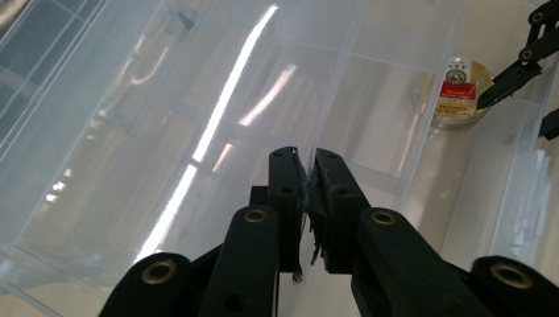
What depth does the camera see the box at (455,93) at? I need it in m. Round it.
0.27
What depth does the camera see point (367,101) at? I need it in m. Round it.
0.32
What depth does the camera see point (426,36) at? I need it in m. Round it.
0.33
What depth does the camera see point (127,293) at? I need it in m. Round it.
0.05
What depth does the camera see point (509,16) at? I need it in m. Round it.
0.32
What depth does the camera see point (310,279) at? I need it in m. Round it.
0.27
